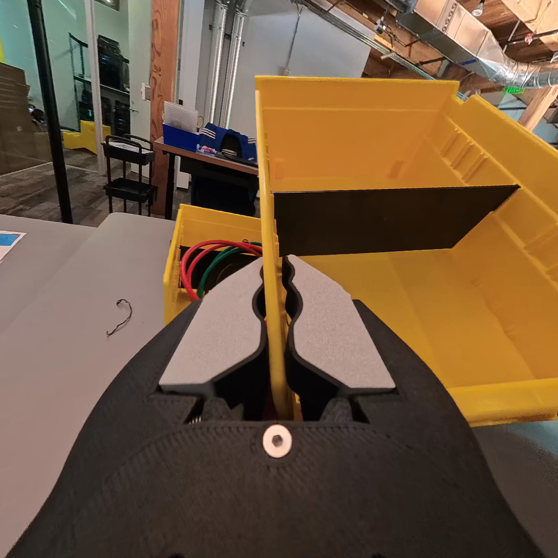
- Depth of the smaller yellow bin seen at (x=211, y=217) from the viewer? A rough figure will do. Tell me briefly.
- It's about 47 centimetres away.
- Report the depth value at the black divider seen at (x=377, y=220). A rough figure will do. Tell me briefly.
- It's 20 centimetres away.
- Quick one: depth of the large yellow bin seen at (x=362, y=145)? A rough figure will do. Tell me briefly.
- 28 centimetres.
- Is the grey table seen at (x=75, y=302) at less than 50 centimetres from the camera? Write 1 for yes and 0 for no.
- 1
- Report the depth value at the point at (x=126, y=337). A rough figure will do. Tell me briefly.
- Roughly 28 centimetres from the viewpoint.
